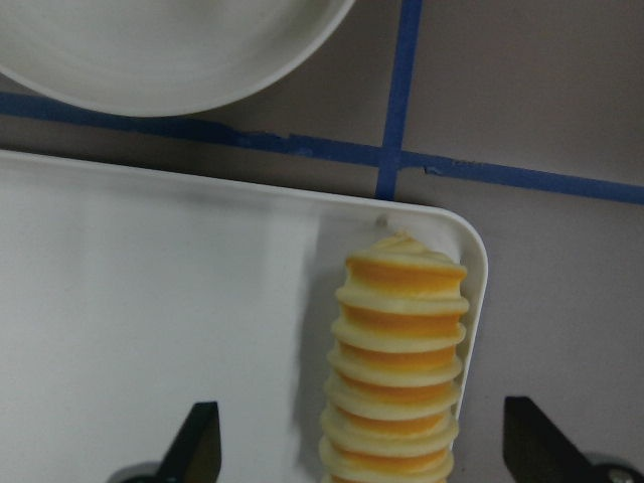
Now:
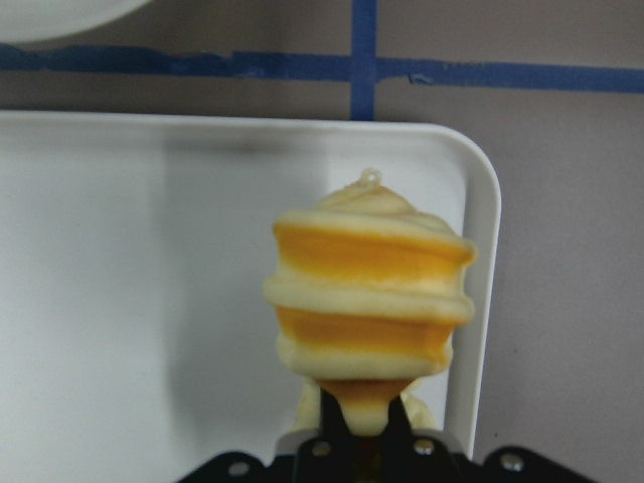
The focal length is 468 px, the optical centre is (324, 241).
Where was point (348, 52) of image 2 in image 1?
[380, 144]
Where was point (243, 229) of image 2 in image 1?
[278, 276]
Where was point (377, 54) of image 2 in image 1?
[402, 148]
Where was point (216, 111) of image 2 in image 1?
[270, 179]
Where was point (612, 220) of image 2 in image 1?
[570, 294]
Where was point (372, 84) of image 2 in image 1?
[395, 170]
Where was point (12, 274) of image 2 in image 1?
[76, 296]
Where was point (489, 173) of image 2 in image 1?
[481, 250]
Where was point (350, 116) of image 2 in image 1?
[375, 194]
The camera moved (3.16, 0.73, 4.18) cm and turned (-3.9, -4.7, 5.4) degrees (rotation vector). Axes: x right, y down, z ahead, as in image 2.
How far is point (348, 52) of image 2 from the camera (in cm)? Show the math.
Same point in image 1: (380, 144)
Lens distortion: small
With the camera's turn undone = (380, 144) rotated by (3.9, 4.7, -5.4) degrees = (409, 102)
Parallax in x = 409 − 348 = 61 px
Pixels from centre = 409 − 324 = 85 px
Depth = (focal length × move right − pixels from centre × move ahead) / parallax = (468 × 3.16 − 85 × 4.18) / 61 = (1478.88 − 355.3) / 61 = 1123.58 / 61 = 18.4 cm
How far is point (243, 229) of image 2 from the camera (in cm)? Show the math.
Same point in image 1: (278, 276)
Lens distortion: small
With the camera's turn undone = (278, 276) rotated by (3.9, 4.7, -5.4) degrees = (319, 246)
Parallax in x = 319 − 243 = 76 px
Pixels from centre = 319 − 324 = -5 px
Depth = (focal length × move right − pixels from centre × move ahead) / parallax = (468 × 3.16 − (-5) × 4.18) / 76 = (1478.88 − (-20.9)) / 76 = 1499.78 / 76 = 19.7 cm
